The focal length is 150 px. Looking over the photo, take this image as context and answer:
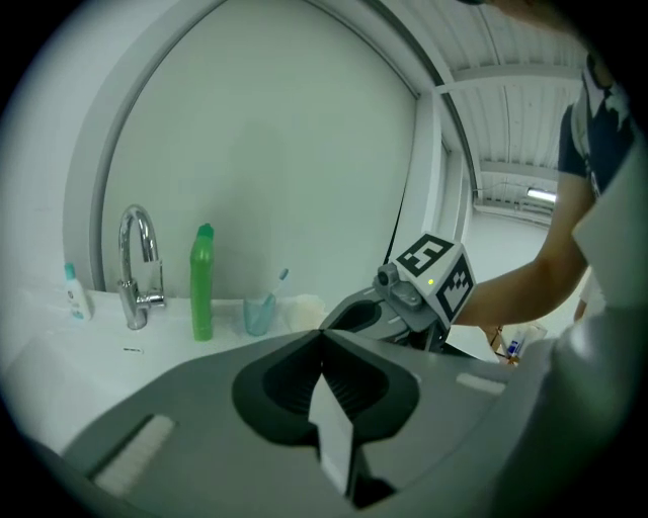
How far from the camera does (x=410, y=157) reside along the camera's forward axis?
0.987 m

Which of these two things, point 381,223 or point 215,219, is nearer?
point 215,219

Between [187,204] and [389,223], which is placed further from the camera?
[389,223]

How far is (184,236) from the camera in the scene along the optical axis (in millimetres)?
392

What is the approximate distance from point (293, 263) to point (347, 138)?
67.6 centimetres

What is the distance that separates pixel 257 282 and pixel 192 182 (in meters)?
0.432

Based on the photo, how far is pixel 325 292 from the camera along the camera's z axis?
2.733 feet

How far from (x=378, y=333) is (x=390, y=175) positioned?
106.5cm

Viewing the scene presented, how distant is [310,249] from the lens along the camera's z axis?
2.295 ft

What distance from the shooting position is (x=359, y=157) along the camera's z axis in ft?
2.349

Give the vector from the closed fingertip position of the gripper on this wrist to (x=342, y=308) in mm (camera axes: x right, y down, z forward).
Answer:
(18, 13, 89)

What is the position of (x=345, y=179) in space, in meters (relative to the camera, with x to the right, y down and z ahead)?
(0.110, -0.395, 0.705)

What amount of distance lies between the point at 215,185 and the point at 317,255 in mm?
509

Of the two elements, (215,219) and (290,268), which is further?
(290,268)

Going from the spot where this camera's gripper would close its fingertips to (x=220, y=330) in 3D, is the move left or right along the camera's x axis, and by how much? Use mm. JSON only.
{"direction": "left", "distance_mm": 256}

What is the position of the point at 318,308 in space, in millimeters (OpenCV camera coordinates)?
(-14, 134, 401)

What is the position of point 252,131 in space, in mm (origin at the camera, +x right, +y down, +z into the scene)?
(-251, -453, 417)

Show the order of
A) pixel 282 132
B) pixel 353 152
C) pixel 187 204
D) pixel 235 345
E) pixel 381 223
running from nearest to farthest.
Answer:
pixel 235 345
pixel 187 204
pixel 282 132
pixel 353 152
pixel 381 223

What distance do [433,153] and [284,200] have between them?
3.855 feet

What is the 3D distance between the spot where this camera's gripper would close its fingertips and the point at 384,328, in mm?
61

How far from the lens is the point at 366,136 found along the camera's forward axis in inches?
27.51

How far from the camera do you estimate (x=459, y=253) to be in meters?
0.116

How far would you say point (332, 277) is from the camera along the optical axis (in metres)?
0.833

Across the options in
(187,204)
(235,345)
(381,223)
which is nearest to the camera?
(235,345)

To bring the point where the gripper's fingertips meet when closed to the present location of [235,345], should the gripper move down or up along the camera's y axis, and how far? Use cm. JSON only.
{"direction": "down", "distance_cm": 14.3}

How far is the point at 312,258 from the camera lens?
2.361ft

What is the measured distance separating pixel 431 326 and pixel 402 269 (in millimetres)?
68
